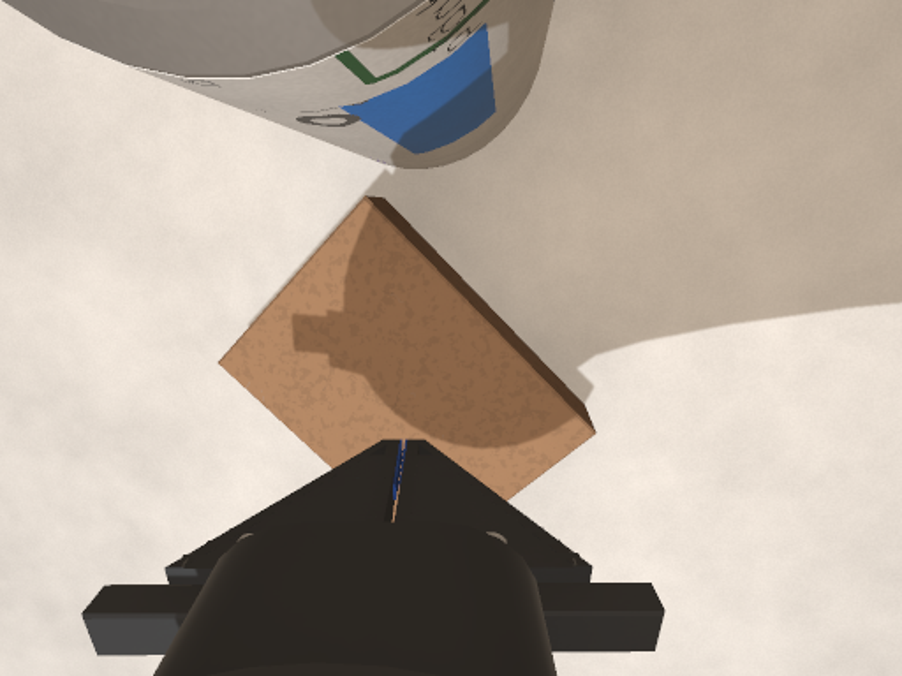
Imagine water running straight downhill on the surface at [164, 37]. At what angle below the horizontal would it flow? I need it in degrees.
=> 45
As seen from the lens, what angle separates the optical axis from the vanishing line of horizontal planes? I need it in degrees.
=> 73
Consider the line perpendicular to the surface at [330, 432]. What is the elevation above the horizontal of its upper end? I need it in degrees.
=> 90
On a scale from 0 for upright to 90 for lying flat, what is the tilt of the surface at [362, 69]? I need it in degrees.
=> 0
